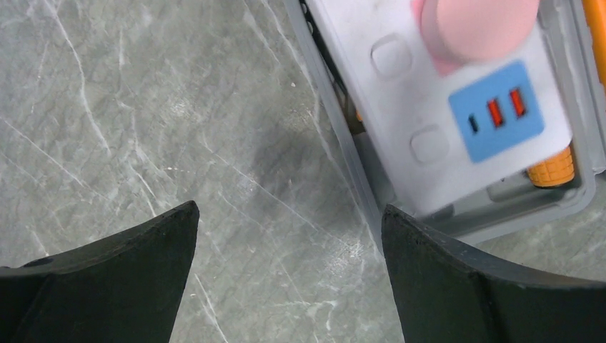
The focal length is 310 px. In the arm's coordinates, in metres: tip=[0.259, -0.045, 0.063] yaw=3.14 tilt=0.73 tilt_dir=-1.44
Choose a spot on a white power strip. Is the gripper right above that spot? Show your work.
White power strip: pixel (466, 121)
Where the gripper would land: (303, 185)
Offset right in the picture ≈ 0.077 m
Offset up in the picture ≈ 0.043 m
Picture right, in the arm's axes = (cos(yaw), sin(yaw)) = (cos(3.14), sin(3.14)) = (-1.000, 0.002)
Picture up, in the arm's axes = (-sin(yaw), cos(yaw)) = (-0.002, -1.000)
Move = offset right * picture right + offset up * picture up = 0.077 * (-1.000, 0.002) + 0.043 * (-0.002, -1.000) = (-0.077, -0.043) m
New position = tip + move = (0.259, -0.045) + (-0.077, -0.043) = (0.182, -0.088) m
Length of the move = sqrt((-0.077)^2 + (-0.043)^2) = 0.088 m
Lined up (within 0.02 m)? 0.088 >= 0.02, so no
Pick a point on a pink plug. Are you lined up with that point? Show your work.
Pink plug: pixel (474, 30)
Where the gripper would land: (303, 185)
Offset right in the picture ≈ 0.069 m
Offset up in the picture ≈ 0.075 m
Picture right, in the arm's axes = (cos(yaw), sin(yaw)) = (cos(3.14), sin(3.14)) = (-1.000, 0.002)
Picture up, in the arm's axes = (-sin(yaw), cos(yaw)) = (-0.002, -1.000)
Move = offset right * picture right + offset up * picture up = 0.069 * (-1.000, 0.002) + 0.075 * (-0.002, -1.000) = (-0.069, -0.075) m
New position = tip + move = (0.259, -0.045) + (-0.069, -0.075) = (0.190, -0.120) m
Length of the move = sqrt((-0.069)^2 + (-0.075)^2) = 0.102 m
Lined up (within 0.02 m)? 0.102 >= 0.02, so no
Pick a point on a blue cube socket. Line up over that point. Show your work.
Blue cube socket: pixel (495, 103)
Where the gripper would land: (303, 185)
Offset right in the picture ≈ 0.088 m
Offset up in the picture ≈ 0.051 m
Picture right, in the arm's axes = (cos(yaw), sin(yaw)) = (cos(3.14), sin(3.14)) = (-1.000, 0.002)
Picture up, in the arm's axes = (-sin(yaw), cos(yaw)) = (-0.002, -1.000)
Move = offset right * picture right + offset up * picture up = 0.088 * (-1.000, 0.002) + 0.051 * (-0.002, -1.000) = (-0.088, -0.051) m
New position = tip + move = (0.259, -0.045) + (-0.088, -0.051) = (0.171, -0.096) m
Length of the move = sqrt((-0.088)^2 + (-0.051)^2) = 0.102 m
Lined up to begin with (within 0.02 m)? 0.102 >= 0.02, so no
